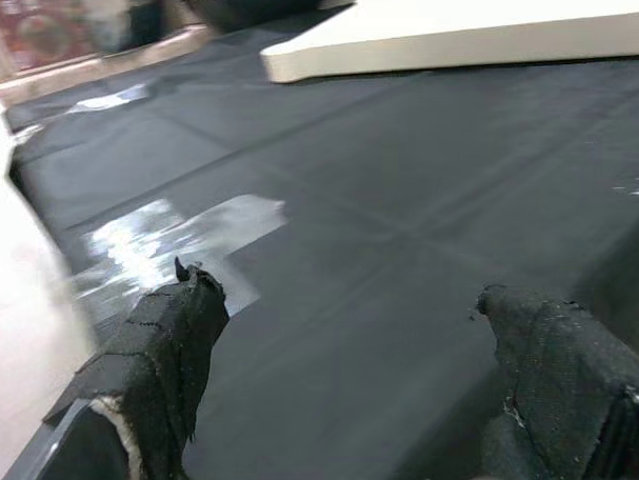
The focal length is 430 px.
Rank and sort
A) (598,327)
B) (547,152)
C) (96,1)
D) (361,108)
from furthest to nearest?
(96,1) → (361,108) → (547,152) → (598,327)

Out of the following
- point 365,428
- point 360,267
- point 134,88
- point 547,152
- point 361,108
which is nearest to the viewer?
point 365,428

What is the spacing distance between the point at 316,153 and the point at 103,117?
1.114 ft

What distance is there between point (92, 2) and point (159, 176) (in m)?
0.85

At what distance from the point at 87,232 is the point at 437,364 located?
0.801ft

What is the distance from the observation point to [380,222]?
0.772 ft

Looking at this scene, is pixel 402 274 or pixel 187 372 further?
pixel 402 274

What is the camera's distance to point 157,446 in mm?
68

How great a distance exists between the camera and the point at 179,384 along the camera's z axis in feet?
0.25

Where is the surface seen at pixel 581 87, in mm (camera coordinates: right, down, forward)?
(209, -121, 335)

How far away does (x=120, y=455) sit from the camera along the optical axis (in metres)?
0.06

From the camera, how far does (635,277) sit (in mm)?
176

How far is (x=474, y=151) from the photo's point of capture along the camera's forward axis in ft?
0.93

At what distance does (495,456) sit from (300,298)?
0.12 meters

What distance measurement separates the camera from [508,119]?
312 millimetres

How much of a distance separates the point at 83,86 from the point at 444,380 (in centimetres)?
76.8

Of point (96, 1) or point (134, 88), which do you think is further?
point (96, 1)

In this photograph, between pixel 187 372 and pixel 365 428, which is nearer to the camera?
pixel 187 372

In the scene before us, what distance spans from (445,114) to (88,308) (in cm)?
28.8

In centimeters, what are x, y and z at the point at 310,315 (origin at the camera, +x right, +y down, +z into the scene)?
(-0.4, 3.3, 18.7)

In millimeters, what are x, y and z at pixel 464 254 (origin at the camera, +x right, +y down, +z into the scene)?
(69, 7, 201)

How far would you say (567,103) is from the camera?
1.035 ft

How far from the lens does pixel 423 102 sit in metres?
0.37
